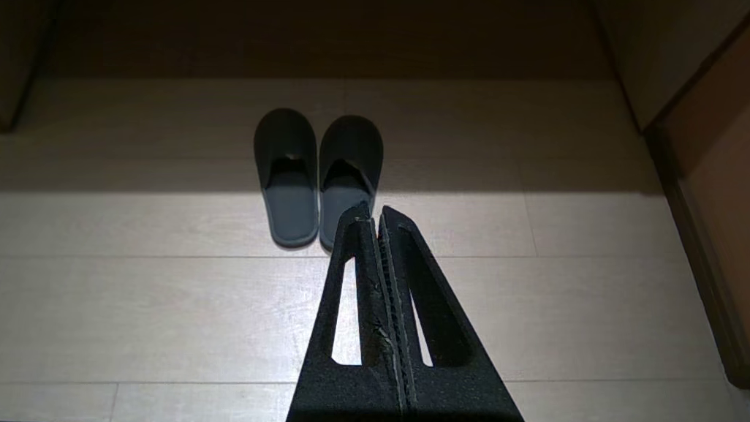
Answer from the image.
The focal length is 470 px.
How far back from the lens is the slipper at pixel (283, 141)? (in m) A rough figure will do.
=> Depth: 0.81 m.
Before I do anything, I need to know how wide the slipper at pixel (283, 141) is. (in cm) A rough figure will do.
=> roughly 10 cm
